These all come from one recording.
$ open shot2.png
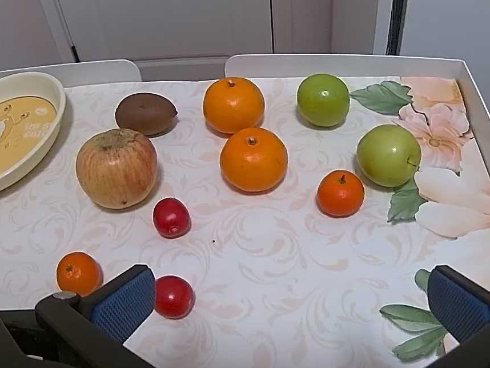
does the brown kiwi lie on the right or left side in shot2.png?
left
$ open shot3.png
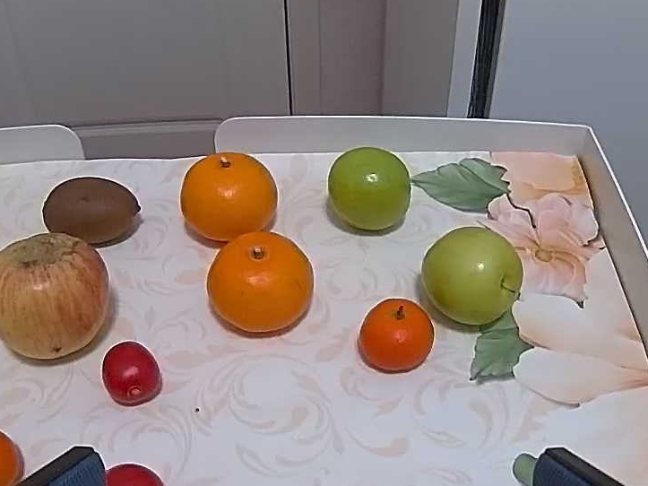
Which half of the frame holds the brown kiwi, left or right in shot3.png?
left
